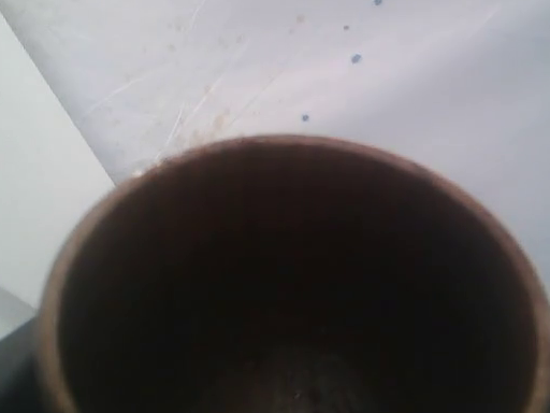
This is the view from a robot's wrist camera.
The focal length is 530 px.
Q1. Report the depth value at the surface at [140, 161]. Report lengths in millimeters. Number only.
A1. 708

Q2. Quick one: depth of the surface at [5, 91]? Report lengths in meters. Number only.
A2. 0.69

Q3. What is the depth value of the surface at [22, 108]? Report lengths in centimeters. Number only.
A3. 69

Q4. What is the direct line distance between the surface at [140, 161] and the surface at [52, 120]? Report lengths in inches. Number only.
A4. 5

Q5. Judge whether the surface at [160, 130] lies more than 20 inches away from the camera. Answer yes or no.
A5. Yes

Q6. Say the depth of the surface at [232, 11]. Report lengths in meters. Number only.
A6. 0.63

